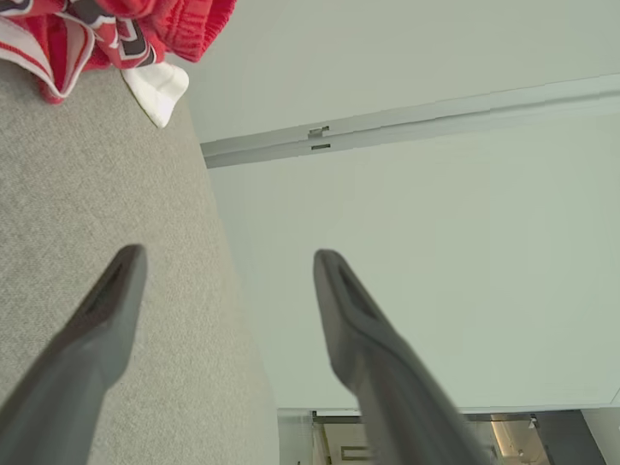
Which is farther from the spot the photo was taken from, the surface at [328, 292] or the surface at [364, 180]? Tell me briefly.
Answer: The surface at [364, 180] is further.
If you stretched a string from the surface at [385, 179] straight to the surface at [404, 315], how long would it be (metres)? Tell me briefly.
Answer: Looks like 0.404 meters.
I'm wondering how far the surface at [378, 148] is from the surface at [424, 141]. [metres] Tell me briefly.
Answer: That's roughly 0.077 meters.
